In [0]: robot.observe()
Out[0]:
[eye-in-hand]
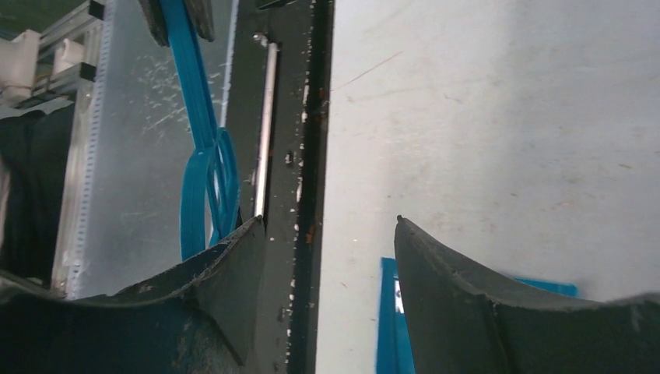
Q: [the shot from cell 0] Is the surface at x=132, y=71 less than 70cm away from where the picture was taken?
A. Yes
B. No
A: A. Yes
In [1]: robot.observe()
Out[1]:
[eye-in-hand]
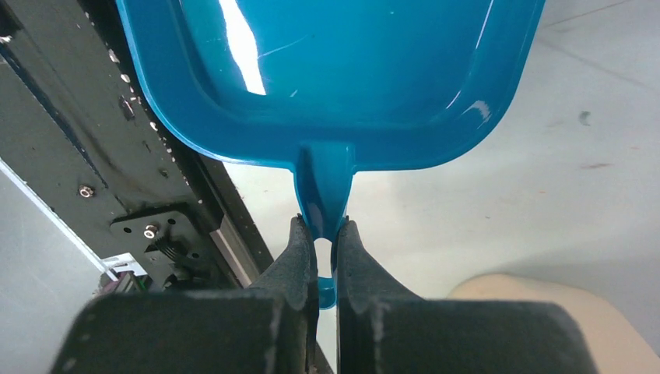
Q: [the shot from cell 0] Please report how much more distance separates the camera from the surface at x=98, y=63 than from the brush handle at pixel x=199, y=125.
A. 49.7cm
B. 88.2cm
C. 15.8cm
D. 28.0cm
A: A. 49.7cm
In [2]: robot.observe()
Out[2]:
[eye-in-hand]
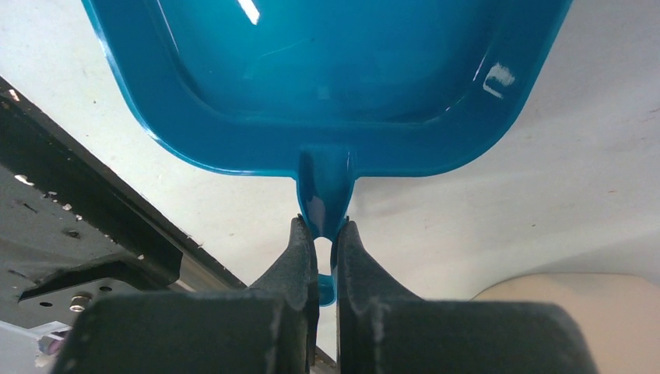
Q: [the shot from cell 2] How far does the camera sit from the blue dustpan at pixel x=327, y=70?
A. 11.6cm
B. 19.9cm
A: A. 11.6cm
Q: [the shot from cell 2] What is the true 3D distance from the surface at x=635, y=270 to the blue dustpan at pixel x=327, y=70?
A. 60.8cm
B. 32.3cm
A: B. 32.3cm
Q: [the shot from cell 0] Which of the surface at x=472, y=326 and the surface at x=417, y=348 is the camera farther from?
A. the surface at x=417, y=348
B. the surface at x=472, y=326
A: A. the surface at x=417, y=348
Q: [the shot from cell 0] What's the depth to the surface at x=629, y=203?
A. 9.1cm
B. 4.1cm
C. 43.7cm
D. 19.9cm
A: D. 19.9cm
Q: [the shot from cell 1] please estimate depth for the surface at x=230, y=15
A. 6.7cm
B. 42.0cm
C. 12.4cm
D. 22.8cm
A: C. 12.4cm
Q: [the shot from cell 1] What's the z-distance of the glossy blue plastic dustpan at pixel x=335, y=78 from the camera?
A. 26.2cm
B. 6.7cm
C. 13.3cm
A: C. 13.3cm
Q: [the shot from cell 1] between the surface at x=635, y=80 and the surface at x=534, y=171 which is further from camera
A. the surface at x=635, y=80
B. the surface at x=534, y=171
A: B. the surface at x=534, y=171
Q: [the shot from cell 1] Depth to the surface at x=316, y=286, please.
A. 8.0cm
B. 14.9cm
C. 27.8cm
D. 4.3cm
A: A. 8.0cm
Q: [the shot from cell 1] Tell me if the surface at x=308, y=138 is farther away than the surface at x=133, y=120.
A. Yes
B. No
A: B. No
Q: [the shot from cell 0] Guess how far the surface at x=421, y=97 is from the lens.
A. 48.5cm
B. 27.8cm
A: B. 27.8cm
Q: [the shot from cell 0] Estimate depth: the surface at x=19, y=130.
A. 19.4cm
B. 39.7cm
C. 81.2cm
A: C. 81.2cm
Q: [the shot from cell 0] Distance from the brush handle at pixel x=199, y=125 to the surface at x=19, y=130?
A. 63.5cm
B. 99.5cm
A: B. 99.5cm
